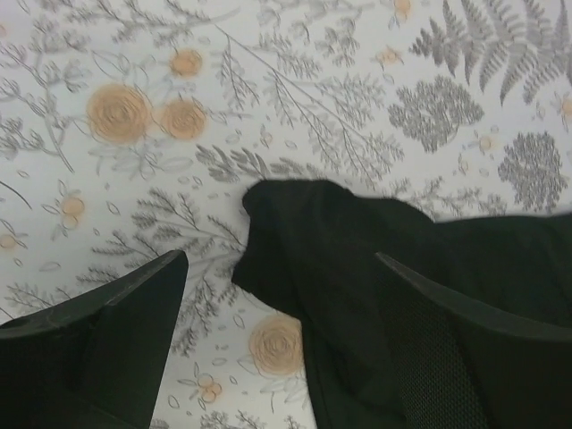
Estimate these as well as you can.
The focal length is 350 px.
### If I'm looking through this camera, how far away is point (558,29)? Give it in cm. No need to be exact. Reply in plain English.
The scene depth at point (558,29) is 28 cm.

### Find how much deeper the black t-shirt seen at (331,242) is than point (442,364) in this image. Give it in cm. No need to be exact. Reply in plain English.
The range offset of the black t-shirt seen at (331,242) beyond point (442,364) is 13 cm.

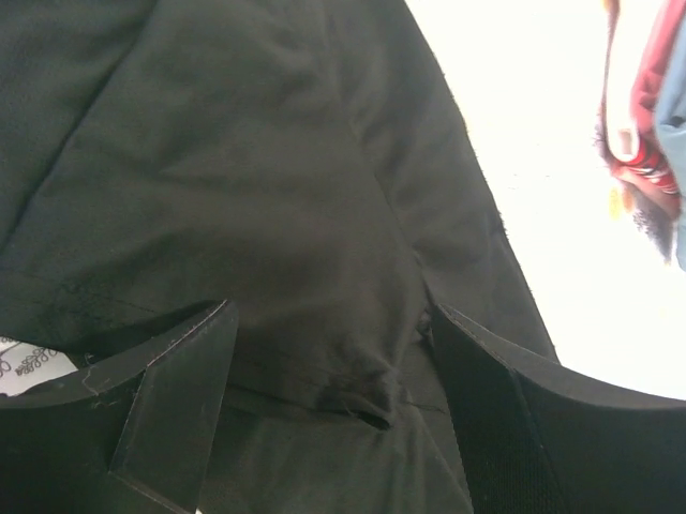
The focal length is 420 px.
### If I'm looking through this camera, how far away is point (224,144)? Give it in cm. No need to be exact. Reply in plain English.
The scene depth at point (224,144) is 16 cm.

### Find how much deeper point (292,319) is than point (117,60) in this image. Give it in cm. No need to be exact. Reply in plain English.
The range offset of point (292,319) beyond point (117,60) is 4 cm.

